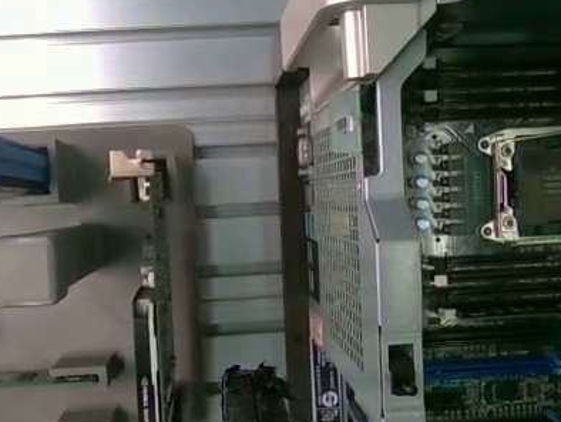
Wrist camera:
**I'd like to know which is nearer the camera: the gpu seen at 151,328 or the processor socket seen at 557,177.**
For the gpu seen at 151,328 versus the processor socket seen at 557,177, closer to the camera is the gpu.

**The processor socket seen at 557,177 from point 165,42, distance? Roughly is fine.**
distance from the processor socket seen at 557,177 to point 165,42 is roughly 27 centimetres

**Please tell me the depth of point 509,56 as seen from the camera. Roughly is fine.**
Point 509,56 sits 37 centimetres from the camera.

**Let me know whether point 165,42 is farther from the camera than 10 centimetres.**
Yes.

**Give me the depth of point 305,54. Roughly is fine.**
The distance between the lens and point 305,54 is 29 centimetres.

